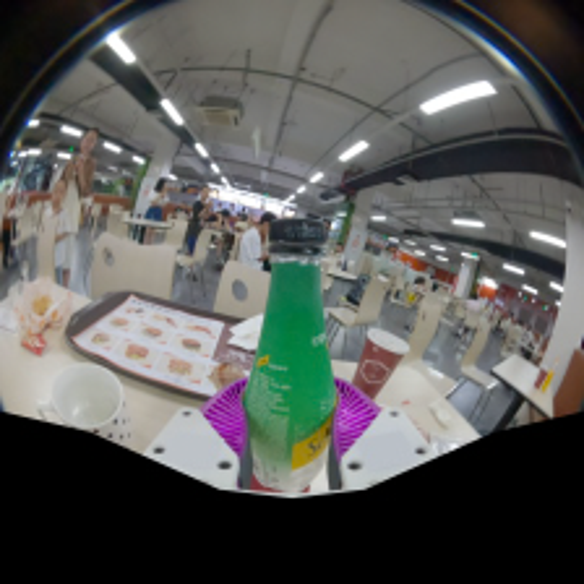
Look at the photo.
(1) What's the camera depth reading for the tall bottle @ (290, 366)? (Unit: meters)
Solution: roughly 0.09 meters
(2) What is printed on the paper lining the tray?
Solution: Pictures of food
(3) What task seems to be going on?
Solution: The gripper seems to be picking up or moving a bottle in a dining area.
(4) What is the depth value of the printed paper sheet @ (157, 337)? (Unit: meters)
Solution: roughly 0.38 meters
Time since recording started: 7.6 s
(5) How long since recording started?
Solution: 7.6 s
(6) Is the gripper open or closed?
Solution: Closed around a bottle
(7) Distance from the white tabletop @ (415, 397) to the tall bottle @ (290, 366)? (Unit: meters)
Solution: roughly 0.49 meters
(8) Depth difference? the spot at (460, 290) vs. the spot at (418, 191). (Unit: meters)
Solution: roughly 1.28 meters
